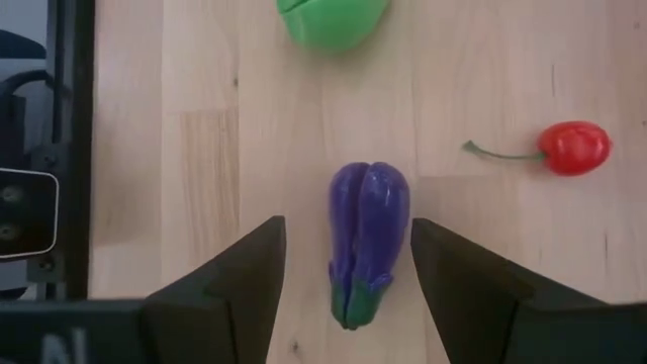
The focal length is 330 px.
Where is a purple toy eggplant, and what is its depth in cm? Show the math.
Pixel: (369, 188)
Edge pixels: (367, 323), (369, 166)
Size in pixels = sqrt((369 - 367)**2 + (323 - 166)**2) = 157 px
Real size ~ 6.8 cm
Distance from the camera = focal length * real size / size in pixels = 330 * 6.8 / 157 = 14.3 cm
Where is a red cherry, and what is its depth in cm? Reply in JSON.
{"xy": [573, 143], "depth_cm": 13.6}
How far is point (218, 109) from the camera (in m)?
0.18
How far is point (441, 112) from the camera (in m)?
0.17
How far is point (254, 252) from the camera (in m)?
0.07
